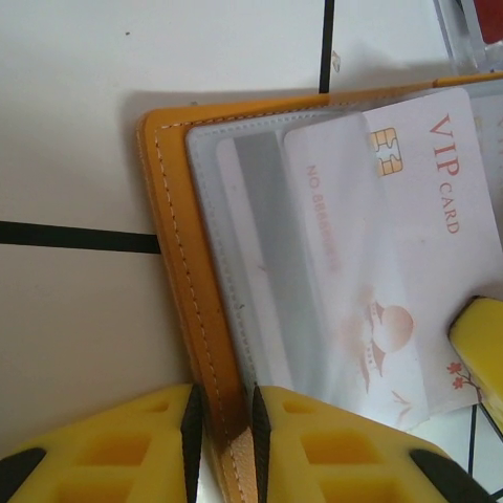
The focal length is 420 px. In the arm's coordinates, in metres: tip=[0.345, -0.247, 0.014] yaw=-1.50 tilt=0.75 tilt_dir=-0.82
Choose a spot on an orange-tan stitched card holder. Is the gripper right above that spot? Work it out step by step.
Orange-tan stitched card holder: pixel (162, 128)
Where the gripper would land: (226, 404)
Offset right in the picture ≈ -0.016 m
Offset up in the picture ≈ 0.059 m
Picture right, in the arm's axes = (cos(yaw), sin(yaw)) = (cos(-1.50), sin(-1.50)) = (0.071, -0.997)
Picture up, in the arm's axes = (-sin(yaw), cos(yaw)) = (0.997, 0.071)
Move = offset right * picture right + offset up * picture up = -0.016 * (0.071, -0.997) + 0.059 * (0.997, 0.071) = (0.058, 0.020) m
Target = tip + move = (0.345, -0.247) + (0.058, 0.020) = (0.403, -0.227) m
Distance to move = sqrt(0.058^2 + 0.020^2) = 0.061 m
Lined up (within 0.02 m)? 0.061 >= 0.02, so no
